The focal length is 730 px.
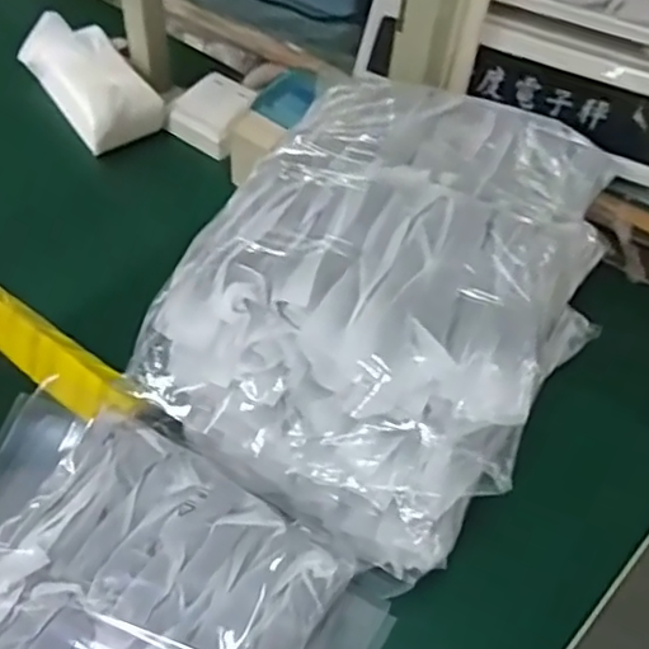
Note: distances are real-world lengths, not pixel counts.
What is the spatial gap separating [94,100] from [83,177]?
0.088m

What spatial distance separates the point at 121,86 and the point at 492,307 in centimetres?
50.4

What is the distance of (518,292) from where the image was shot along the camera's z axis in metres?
0.425

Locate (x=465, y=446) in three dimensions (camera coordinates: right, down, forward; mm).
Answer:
(77, 72, 419)

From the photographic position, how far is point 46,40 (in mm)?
838

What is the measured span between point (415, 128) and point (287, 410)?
0.688 feet

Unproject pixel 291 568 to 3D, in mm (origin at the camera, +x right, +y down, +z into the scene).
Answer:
(-21, 150, 428)

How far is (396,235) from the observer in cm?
44.7

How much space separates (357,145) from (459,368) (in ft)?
0.642

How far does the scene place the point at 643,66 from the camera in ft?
2.111

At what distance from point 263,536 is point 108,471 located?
0.113 m

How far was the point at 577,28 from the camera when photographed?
652mm

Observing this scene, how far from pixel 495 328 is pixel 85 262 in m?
0.536

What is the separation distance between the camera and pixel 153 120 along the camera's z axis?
79.6cm

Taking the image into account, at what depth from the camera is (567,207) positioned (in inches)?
19.67

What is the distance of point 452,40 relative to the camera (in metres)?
0.622

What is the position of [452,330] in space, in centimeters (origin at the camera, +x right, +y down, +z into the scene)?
(6.4, 0.7, 40.0)

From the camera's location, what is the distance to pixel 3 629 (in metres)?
0.388
